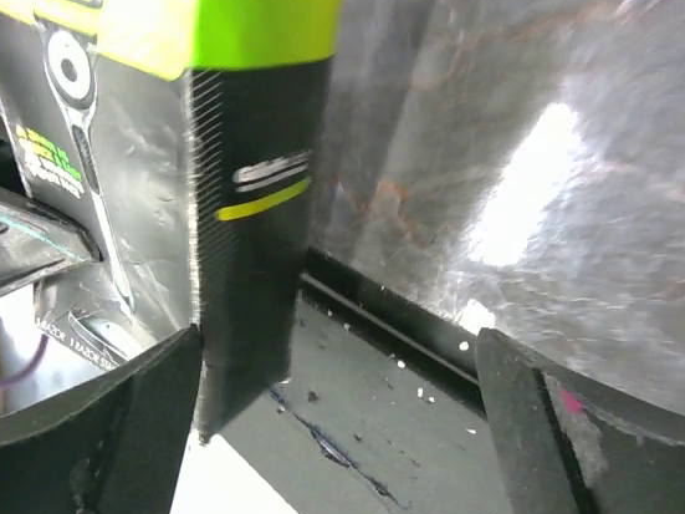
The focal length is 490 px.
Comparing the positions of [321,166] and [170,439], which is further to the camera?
[321,166]

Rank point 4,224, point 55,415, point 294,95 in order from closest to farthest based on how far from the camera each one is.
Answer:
point 55,415 < point 294,95 < point 4,224

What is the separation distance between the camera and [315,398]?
24.3 centimetres

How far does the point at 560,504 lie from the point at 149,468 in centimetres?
8.6

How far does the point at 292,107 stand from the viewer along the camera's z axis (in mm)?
127

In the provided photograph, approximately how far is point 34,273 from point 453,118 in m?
0.176

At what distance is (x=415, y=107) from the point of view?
0.630ft

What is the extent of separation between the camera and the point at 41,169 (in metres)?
0.175

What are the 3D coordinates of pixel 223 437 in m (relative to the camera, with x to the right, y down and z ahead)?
(-0.074, 0.111, 0.296)

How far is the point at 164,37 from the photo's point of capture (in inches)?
4.37

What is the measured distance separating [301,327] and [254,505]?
0.404 ft

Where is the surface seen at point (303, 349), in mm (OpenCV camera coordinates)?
(-20, 47, 246)

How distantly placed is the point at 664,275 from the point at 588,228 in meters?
0.026

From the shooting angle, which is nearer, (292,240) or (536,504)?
(536,504)

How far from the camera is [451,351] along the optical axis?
0.193 meters

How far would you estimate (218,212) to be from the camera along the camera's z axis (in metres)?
0.130

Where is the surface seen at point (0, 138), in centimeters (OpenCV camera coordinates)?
(-14.6, -5.0, 20.8)

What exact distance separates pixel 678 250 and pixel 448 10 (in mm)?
114

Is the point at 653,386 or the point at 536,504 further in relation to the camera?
the point at 653,386

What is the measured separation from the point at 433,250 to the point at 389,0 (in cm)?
10.1

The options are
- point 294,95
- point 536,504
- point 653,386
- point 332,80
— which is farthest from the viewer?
point 332,80

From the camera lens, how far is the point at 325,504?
24.1cm

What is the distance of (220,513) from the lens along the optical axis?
31.1 cm
